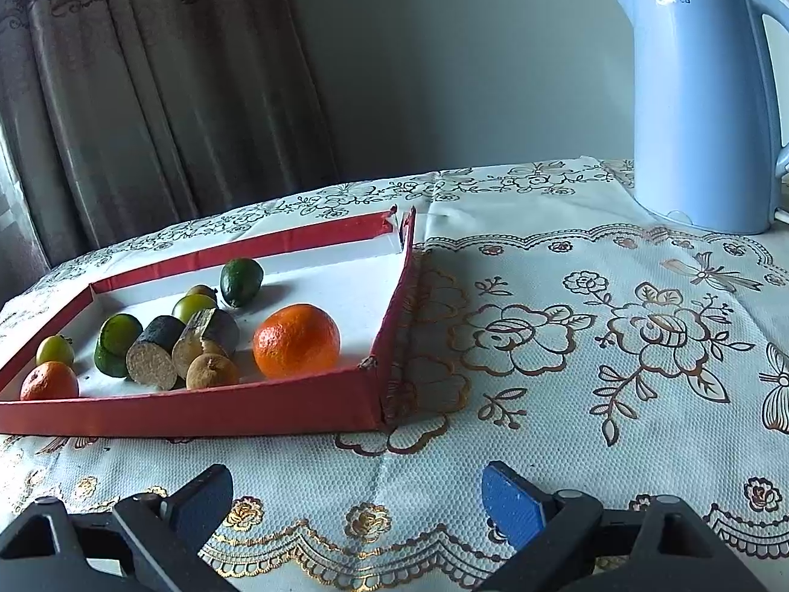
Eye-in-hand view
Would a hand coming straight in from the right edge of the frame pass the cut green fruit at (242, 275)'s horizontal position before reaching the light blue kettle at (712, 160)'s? No.
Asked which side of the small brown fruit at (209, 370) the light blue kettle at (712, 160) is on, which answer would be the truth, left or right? Right.
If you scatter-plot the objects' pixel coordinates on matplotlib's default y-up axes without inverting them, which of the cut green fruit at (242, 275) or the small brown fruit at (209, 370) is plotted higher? The small brown fruit.
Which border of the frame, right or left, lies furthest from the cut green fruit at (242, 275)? Right.
